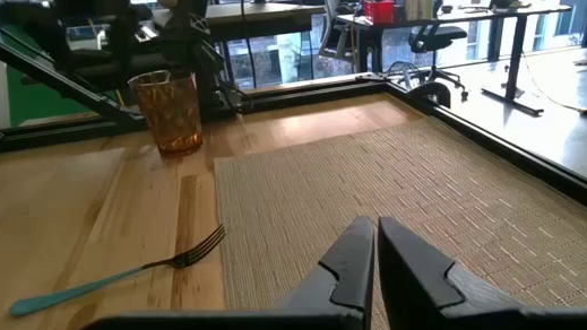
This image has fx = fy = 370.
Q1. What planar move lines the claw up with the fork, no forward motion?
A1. Left by 8.0 inches, down by 5.7 inches

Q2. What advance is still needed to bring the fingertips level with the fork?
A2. 6.8 inches

